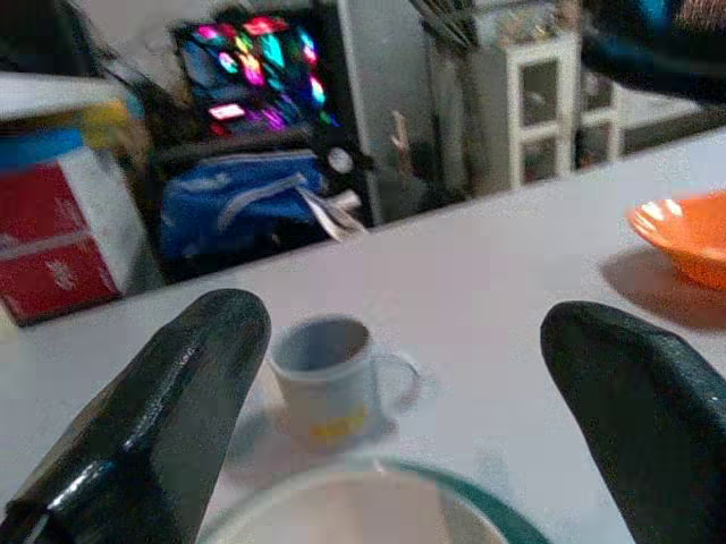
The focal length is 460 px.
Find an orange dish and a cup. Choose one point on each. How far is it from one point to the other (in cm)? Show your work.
Orange dish: pixel (686, 227), depth ~ 51.9 cm
Cup: pixel (336, 407), depth ~ 33.4 cm
Difference in the image plane ~ 41.5 cm
Depth difference = 51.9 - 33.4 = 18.5 cm
Total distance = sqrt(difference in the image plane**2 + depth difference**2) = sqrt(41.5**2 + 18.5**2) = 45.4 cm
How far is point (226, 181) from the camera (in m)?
0.77
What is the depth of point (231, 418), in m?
0.09
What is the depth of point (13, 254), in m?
0.63
